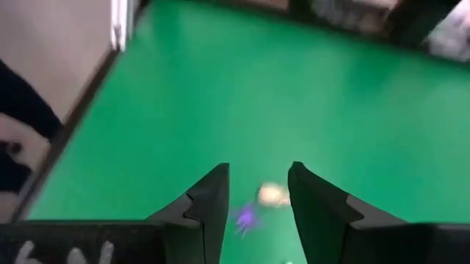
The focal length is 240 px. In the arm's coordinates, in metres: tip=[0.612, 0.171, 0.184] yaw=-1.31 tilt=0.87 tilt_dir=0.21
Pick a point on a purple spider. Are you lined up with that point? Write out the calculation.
Purple spider: pixel (246, 218)
Spot straight below the gripper: (238, 221)
Error right in the picture ≈ 0.009 m
Error up in the picture ≈ 0.002 m
Picture right, in the arm's axes = (cos(yaw), sin(yaw)) = (cos(-1.31), sin(-1.31)) = (0.258, -0.966)
Picture up, in the arm's axes = (-sin(yaw), cos(yaw)) = (0.966, 0.258)
Move = error right · picture right + error up · picture up = 0.009 · (0.258, -0.966) + 0.002 · (0.966, 0.258) = (0.004, -0.008) m
New position = tip + move = (0.612, 0.171) + (0.004, -0.008) = (0.616, 0.163) m
Length of the move = √(0.004² + (-0.008)²) = 0.009 m
Lined up (within 0.02 m)? 0.009 < 0.02, so yes
